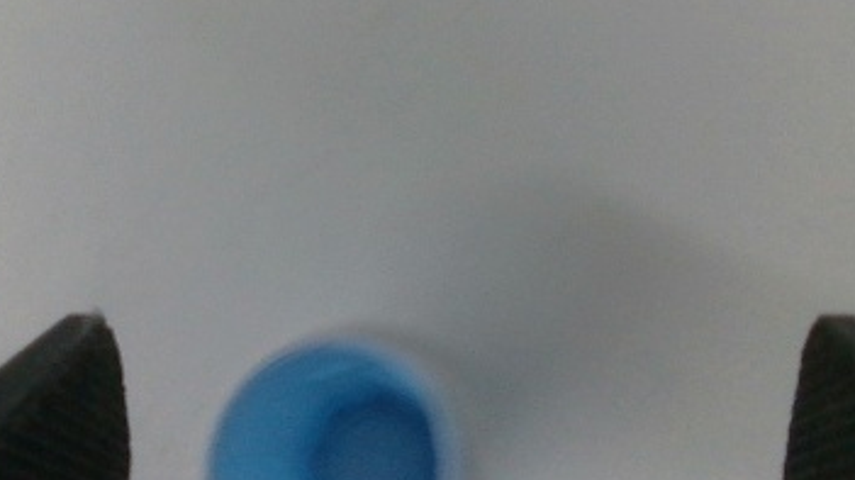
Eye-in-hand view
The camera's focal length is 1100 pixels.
> Please state the horizontal and vertical adjustment that aligns the gripper's axis with the cup at (x=342, y=451).
A. right 0.02 m, up 0.16 m
B. left 0.02 m, up 0.16 m
C. right 0.02 m, down 0.16 m
D. left 0.02 m, down 0.16 m
D
> How far forward is the cup at (x=342, y=451), measured from the fingertips along where the gripper points?
A. 0.05 m
B. 0.20 m
C. 0.10 m
D. 0.02 m
B
